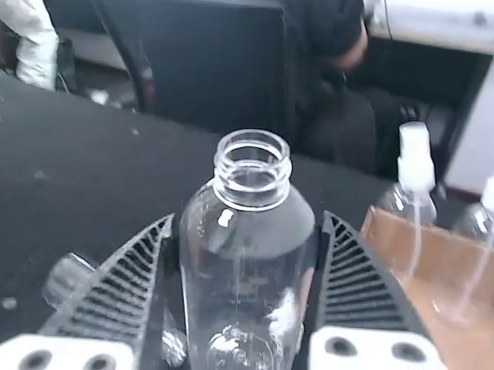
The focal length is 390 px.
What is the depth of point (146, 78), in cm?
82.8
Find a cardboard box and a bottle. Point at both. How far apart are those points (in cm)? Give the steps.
Cardboard box: at (470, 348), depth ~ 28.0 cm
Bottle: at (247, 234), depth ~ 11.3 cm
Gap in the image plane ~ 20.0 cm
Depth gap = 28.0 - 11.3 = 16.7 cm
Straight-line distance = sqrt(gap in the image plane**2 + depth gap**2) = sqrt(20.0**2 + 16.7**2) = 26.1 cm
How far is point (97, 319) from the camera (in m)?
0.088
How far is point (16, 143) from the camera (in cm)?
47.4
